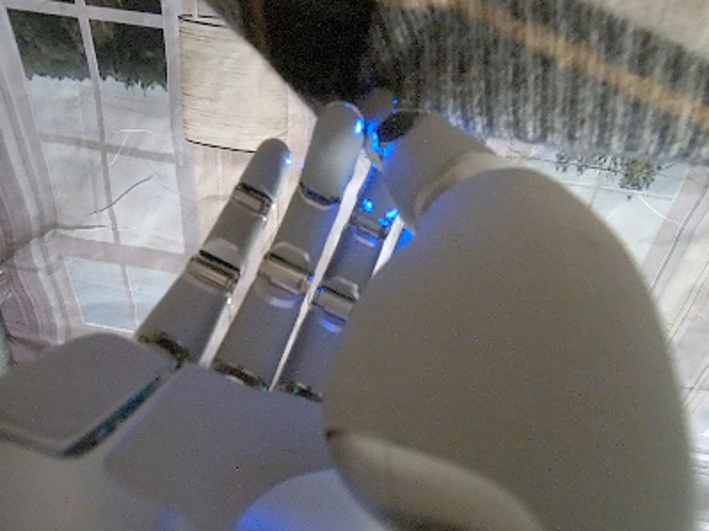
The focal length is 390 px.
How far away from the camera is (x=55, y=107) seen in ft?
1.459

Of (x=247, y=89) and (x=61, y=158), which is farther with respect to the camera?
(x=61, y=158)

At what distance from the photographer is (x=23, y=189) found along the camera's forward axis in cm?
49.0

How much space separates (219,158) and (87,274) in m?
0.261

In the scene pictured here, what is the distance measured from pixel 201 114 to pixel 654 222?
497 millimetres

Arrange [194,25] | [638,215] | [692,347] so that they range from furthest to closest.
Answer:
[692,347], [638,215], [194,25]

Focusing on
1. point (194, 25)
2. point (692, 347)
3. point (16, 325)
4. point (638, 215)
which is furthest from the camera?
point (16, 325)

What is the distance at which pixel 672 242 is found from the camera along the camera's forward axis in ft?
1.484

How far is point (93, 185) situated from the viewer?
47.6cm

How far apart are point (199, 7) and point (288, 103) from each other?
0.113 meters

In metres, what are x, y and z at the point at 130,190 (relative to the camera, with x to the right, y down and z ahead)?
(-0.273, -0.083, 0.474)

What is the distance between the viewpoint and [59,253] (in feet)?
1.698

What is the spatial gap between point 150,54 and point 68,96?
115mm

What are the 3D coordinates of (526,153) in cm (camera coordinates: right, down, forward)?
(17.5, -10.4, 42.5)

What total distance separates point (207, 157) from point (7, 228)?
315mm

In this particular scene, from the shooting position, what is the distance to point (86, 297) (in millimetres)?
547

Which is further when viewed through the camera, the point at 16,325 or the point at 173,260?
the point at 16,325

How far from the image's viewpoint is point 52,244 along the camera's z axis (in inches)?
20.19

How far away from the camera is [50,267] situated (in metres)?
0.528

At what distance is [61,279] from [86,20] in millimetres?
315

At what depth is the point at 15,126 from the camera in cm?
45.6

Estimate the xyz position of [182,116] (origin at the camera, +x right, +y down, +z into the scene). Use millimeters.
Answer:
(-189, -149, 433)
